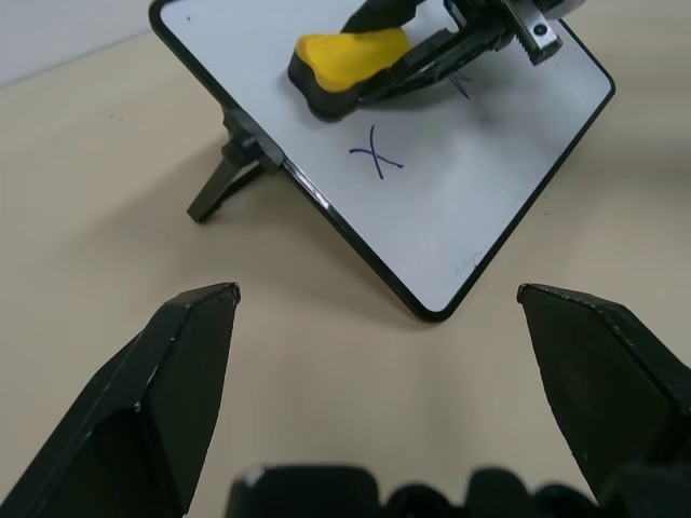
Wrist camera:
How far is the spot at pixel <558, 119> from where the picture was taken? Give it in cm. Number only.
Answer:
28.1
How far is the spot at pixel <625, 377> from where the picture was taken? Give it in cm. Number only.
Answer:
6.7
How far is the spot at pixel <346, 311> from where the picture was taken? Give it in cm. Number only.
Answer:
20.7
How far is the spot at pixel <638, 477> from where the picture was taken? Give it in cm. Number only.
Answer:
5.0
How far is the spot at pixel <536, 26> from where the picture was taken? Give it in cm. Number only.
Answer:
19.5
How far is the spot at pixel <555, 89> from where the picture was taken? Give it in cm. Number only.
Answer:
29.0
